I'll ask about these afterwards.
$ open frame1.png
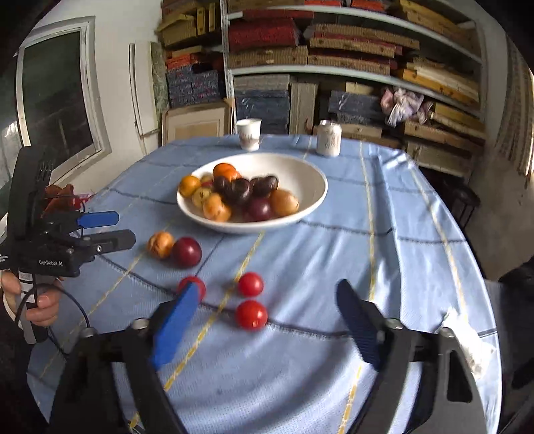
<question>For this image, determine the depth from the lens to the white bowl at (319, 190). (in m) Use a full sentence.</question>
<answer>In this image, the depth of the white bowl at (319, 190) is roughly 0.324 m.</answer>
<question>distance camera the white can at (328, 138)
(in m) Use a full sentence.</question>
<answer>The distance between the lens and the white can at (328, 138) is 0.471 m.</answer>
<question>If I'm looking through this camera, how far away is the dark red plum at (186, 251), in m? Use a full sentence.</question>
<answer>The depth of the dark red plum at (186, 251) is 0.228 m.</answer>
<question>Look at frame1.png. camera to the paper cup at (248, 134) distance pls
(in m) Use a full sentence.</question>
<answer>The paper cup at (248, 134) lies at roughly 0.528 m from the camera.</answer>
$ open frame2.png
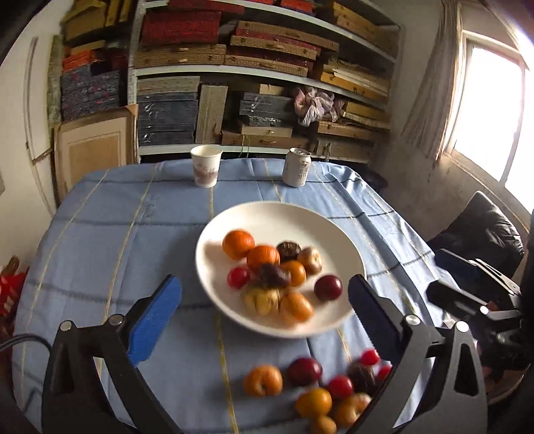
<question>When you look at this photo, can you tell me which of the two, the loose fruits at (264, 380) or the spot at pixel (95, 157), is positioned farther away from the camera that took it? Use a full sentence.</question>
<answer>In terms of distance to the camera, between the loose fruits at (264, 380) and the spot at pixel (95, 157) the larger belongs to the spot at pixel (95, 157).</answer>
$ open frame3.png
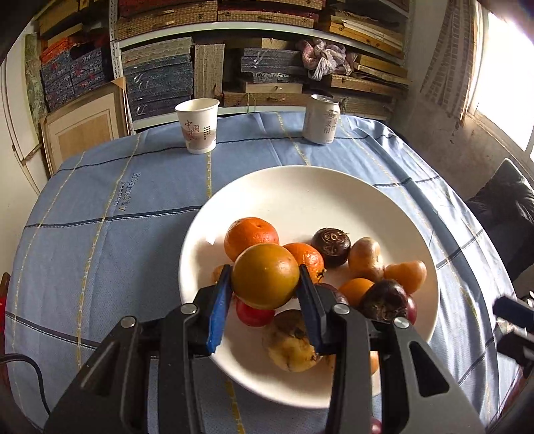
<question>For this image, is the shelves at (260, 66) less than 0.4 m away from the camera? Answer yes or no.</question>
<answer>No</answer>
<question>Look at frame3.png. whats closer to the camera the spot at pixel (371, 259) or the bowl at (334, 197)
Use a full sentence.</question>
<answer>Of the spot at pixel (371, 259) and the bowl at (334, 197), the shallower in depth is the spot at pixel (371, 259).</answer>
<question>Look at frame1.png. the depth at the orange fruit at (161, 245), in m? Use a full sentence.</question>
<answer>Looking through the camera, the orange fruit at (161, 245) is about 0.242 m away.</answer>
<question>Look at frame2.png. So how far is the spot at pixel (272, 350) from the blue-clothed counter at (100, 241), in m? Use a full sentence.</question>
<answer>The distance from the spot at pixel (272, 350) to the blue-clothed counter at (100, 241) is 0.326 m.</answer>
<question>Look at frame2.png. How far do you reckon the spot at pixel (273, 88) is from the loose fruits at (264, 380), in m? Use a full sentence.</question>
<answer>The estimated distance from the loose fruits at (264, 380) to the spot at pixel (273, 88) is 1.429 m.</answer>
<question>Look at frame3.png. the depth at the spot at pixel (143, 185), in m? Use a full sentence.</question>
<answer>The estimated depth of the spot at pixel (143, 185) from the camera is 0.263 m.</answer>
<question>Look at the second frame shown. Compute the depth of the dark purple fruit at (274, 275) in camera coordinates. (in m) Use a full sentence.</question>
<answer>From where the picture was taken, the dark purple fruit at (274, 275) is about 0.226 m away.</answer>
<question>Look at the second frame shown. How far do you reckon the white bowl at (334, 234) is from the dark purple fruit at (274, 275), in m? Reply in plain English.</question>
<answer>Straight-line distance, the white bowl at (334, 234) to the dark purple fruit at (274, 275): 0.176 m.</answer>
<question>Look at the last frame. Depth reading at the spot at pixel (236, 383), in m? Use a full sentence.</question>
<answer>Seen from the camera, the spot at pixel (236, 383) lies at a depth of 0.122 m.</answer>
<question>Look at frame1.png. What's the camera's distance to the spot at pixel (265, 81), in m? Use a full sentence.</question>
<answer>The z-distance from the camera to the spot at pixel (265, 81) is 1.137 m.</answer>
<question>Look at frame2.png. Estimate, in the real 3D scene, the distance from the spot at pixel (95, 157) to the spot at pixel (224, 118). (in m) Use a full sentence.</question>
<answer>The real-world distance between the spot at pixel (95, 157) and the spot at pixel (224, 118) is approximately 0.886 m.</answer>
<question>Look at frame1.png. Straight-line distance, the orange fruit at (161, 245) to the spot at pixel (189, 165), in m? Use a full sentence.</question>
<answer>The Euclidean distance from the orange fruit at (161, 245) to the spot at pixel (189, 165) measures 0.337 m.</answer>
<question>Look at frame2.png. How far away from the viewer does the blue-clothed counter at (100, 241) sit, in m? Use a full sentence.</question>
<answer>From where the picture was taken, the blue-clothed counter at (100, 241) is about 0.276 m away.</answer>
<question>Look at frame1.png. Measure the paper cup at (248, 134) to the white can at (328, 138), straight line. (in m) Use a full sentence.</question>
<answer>The direct distance between the paper cup at (248, 134) and the white can at (328, 138) works out to 0.218 m.</answer>
